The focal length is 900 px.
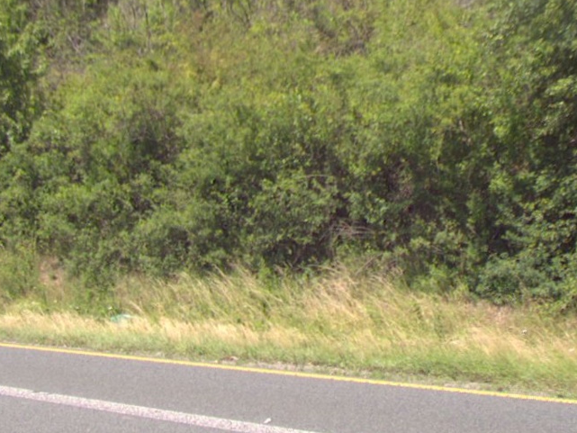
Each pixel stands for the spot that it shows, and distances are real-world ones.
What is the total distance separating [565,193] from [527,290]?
1.32 m

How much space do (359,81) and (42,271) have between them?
28.5 feet

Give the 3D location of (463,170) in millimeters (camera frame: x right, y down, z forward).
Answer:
(2390, -613, 12931)

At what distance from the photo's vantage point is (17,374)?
9.90m

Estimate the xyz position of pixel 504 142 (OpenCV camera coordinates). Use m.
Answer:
(2.91, -0.97, 12.77)

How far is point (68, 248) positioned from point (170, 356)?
23.6ft

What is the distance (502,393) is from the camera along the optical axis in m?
8.57

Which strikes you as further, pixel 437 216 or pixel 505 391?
pixel 437 216

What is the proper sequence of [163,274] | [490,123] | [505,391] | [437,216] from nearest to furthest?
[505,391] → [490,123] → [437,216] → [163,274]

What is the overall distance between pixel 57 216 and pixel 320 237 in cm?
588

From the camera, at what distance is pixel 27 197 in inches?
731

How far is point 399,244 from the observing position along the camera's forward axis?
14210mm

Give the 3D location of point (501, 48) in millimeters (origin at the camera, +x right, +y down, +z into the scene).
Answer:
(3222, -2505, 14341)

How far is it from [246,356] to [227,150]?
4952 mm

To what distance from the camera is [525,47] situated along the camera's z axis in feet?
43.0

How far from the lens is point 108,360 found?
10893mm

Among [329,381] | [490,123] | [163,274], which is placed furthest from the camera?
[163,274]

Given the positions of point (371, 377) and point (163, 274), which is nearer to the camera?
point (371, 377)

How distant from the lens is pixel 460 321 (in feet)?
38.9

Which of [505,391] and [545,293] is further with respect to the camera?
[545,293]

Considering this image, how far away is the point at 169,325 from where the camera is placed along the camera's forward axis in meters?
13.0

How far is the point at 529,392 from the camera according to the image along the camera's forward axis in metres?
8.64

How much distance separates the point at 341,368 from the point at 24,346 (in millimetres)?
5316
